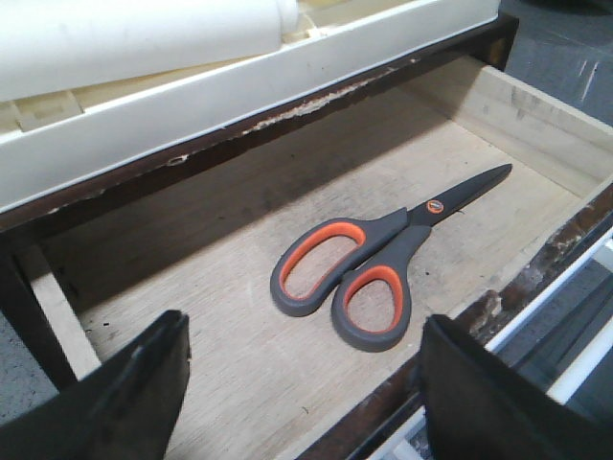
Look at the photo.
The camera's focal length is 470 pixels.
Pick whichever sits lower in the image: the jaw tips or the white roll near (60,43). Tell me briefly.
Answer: In the image, the jaw tips appear lower than the white roll near (60,43).
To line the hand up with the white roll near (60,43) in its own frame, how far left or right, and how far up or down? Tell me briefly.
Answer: You'd move 80 millimetres to the left and 68 millimetres up.
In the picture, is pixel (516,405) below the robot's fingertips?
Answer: Yes.
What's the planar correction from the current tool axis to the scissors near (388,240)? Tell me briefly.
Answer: Go 51 millimetres to the right and 43 millimetres down.
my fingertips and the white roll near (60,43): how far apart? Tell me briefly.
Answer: Roughly 126 millimetres.
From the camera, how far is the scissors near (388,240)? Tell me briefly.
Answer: It's roughly 282 millimetres from the lens.
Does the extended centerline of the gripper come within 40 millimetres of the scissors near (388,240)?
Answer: no
